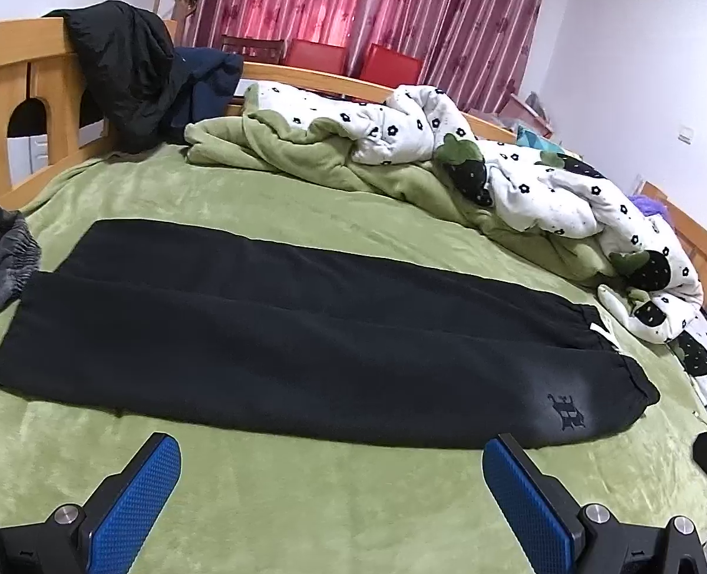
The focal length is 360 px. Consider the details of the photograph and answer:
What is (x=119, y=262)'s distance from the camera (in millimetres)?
419

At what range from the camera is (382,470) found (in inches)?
11.62

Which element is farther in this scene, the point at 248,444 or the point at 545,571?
the point at 248,444

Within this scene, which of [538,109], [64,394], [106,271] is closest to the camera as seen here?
[64,394]

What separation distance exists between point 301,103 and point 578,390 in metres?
0.920

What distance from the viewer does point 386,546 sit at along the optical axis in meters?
0.234

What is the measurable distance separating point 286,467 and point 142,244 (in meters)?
0.376

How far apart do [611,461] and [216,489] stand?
0.495 metres

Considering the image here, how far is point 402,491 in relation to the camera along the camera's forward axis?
0.924ft

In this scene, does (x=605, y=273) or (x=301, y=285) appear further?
(x=605, y=273)

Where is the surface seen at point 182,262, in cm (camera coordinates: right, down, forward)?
(-23.0, -3.8, 45.3)

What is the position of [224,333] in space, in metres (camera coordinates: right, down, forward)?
(-0.128, 0.045, 0.344)

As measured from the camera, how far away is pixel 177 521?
8.02 inches

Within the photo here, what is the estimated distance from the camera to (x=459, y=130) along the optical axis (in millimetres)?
825

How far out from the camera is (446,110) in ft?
2.718

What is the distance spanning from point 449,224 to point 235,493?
770 millimetres

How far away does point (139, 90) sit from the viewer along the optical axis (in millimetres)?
664

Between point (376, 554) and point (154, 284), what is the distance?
39.1 centimetres

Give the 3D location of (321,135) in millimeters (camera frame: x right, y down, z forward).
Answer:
(-71, -364, 809)

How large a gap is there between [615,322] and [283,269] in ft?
2.648

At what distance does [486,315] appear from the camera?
546mm

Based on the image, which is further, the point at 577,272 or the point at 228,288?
the point at 577,272

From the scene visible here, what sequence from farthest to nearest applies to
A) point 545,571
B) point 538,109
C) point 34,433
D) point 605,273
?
point 538,109, point 605,273, point 34,433, point 545,571
